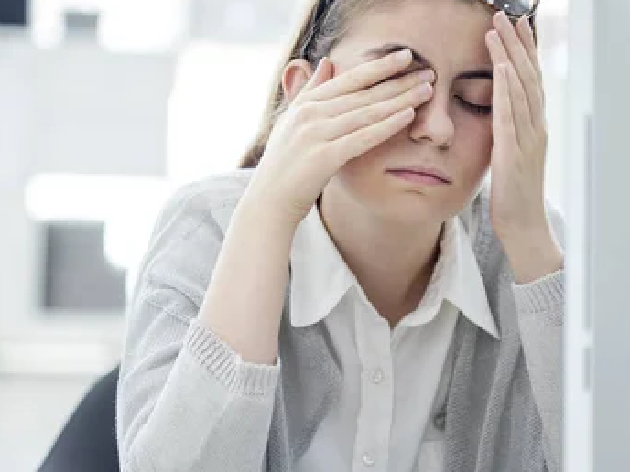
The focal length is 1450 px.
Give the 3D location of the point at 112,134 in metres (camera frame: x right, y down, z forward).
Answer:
(-0.74, -0.37, 5.35)

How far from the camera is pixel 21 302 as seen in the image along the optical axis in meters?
5.32

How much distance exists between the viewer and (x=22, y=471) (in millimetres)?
3917

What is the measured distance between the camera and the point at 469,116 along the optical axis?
1299 mm

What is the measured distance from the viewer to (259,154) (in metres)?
1.62

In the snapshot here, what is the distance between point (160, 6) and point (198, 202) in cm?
435

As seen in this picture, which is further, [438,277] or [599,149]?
[438,277]

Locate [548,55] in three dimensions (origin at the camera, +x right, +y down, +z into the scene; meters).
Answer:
(0.88, -0.68, 5.47)

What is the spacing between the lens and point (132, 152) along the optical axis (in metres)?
5.36

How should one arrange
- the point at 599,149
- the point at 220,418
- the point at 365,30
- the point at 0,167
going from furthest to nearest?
the point at 0,167
the point at 365,30
the point at 220,418
the point at 599,149

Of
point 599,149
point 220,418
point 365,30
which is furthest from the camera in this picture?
point 365,30

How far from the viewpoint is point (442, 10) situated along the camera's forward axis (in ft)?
4.32

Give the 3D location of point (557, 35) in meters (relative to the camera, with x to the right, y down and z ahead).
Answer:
(0.95, -0.78, 5.68)

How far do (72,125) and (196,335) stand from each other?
14.1 ft

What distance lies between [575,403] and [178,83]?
477 cm

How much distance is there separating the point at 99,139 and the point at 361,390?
13.3 feet

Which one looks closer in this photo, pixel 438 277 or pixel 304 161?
pixel 304 161

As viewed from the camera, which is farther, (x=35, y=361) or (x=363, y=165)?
(x=35, y=361)

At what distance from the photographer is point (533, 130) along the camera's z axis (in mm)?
1279

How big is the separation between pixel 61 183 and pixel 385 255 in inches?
161

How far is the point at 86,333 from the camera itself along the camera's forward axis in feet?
17.7

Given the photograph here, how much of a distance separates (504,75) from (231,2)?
4357mm

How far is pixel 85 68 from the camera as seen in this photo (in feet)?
17.5
